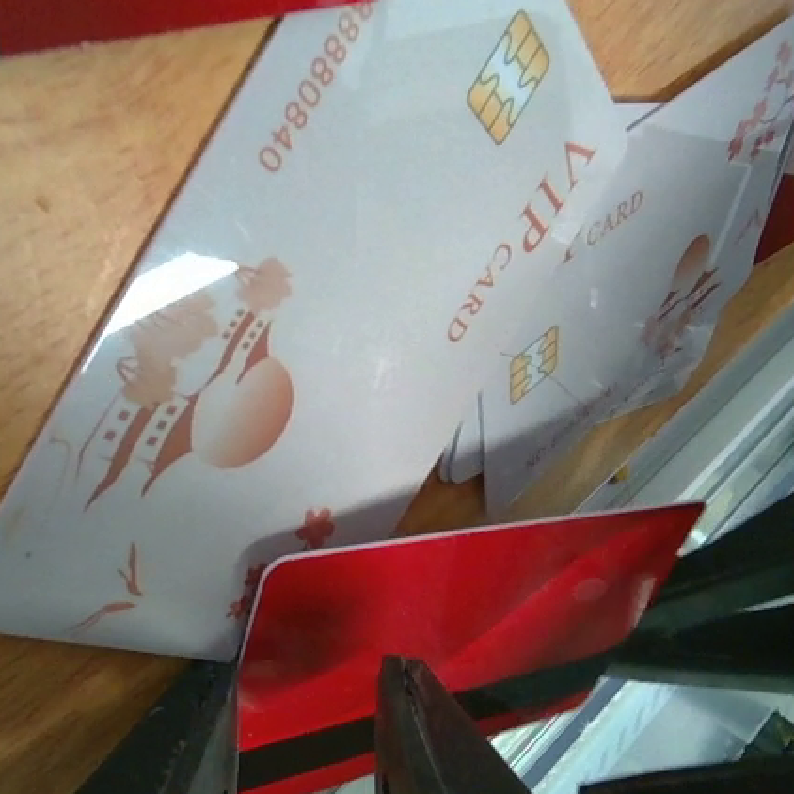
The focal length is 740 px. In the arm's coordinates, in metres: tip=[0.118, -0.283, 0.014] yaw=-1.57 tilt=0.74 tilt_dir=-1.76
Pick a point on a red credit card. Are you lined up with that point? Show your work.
Red credit card: pixel (458, 603)
Going straight down, the gripper lands at: (292, 685)
Gap right in the image ≈ 0.027 m
Gap up in the image ≈ 0.002 m
Image right, in the arm's axes = (cos(yaw), sin(yaw)) = (cos(-1.57), sin(-1.57)) = (0.001, -1.000)
Image up, in the arm's axes = (-sin(yaw), cos(yaw)) = (1.000, 0.001)
Move = gap right · image right + gap up · image up = 0.027 · (0.001, -1.000) + 0.002 · (1.000, 0.001) = (0.002, -0.027) m
New position = tip + move = (0.118, -0.283) + (0.002, -0.027) = (0.120, -0.310) m
Length of the move = √(0.002² + (-0.027)²) = 0.027 m
Lined up (within 0.02 m)? 0.027 ≥ 0.02, so no
